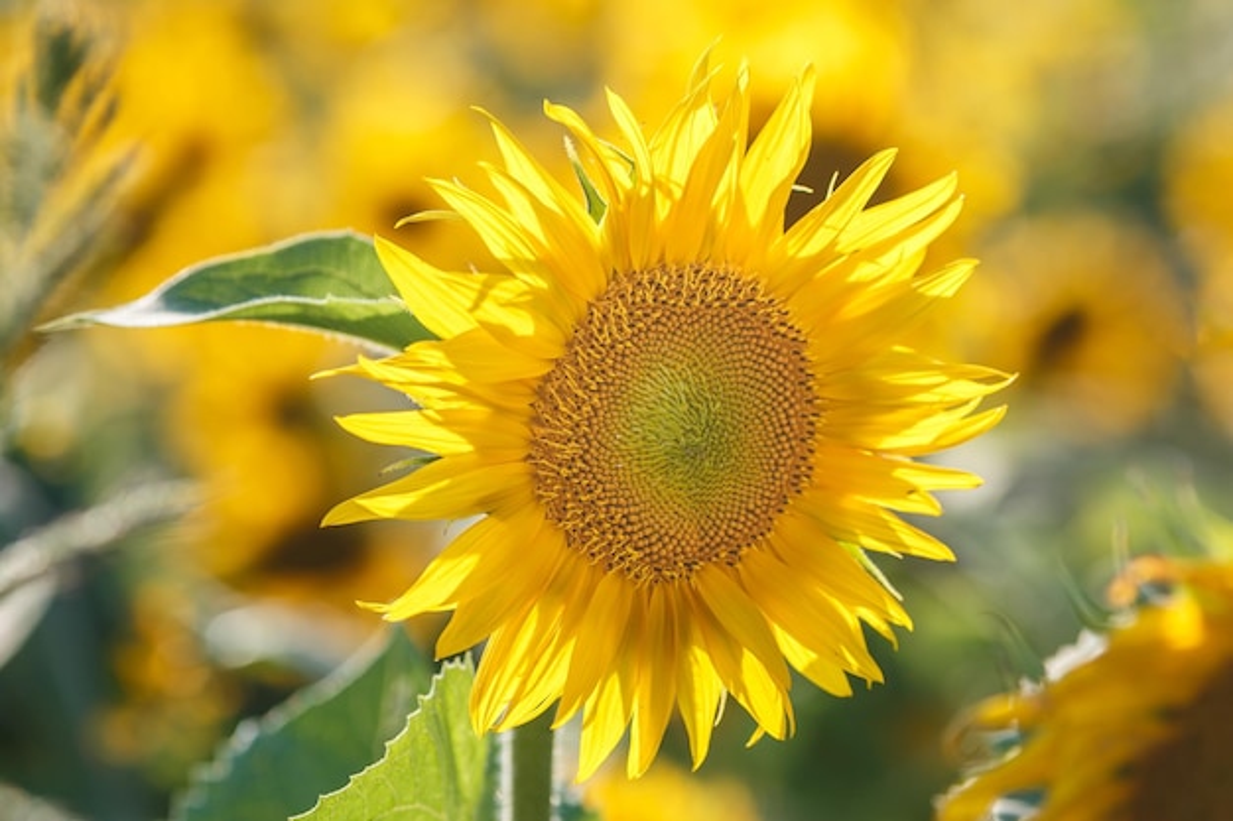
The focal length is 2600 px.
What's the grasp width for the sunflower center disc @ [674, 424]? No need to be exact. Reply in plain English.
That'd be about 3 in.
Verify: width of the sunflower @ [674, 422] > 5 in?
Yep.
How far is the green leaf @ [276, 294] from where the picture was taken? No need to be exact. Reply in plain English.
26 in, roughly.
What's the camera depth reading for the sunflower center disc @ [674, 424]? No need to be exact. Reply in plain English.
Maybe 27 in.
